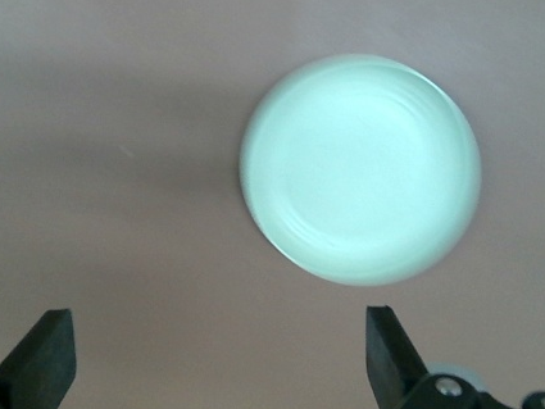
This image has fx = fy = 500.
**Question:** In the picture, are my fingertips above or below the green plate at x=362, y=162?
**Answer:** The fingertips appear below the green plate at x=362, y=162 in the picture.

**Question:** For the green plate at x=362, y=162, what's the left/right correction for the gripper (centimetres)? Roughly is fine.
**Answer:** That's 12 centimetres to the right.

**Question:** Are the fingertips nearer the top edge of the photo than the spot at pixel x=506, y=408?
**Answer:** Yes.

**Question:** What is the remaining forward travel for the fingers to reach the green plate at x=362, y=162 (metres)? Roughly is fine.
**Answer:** 0.34 metres from the fingertips.

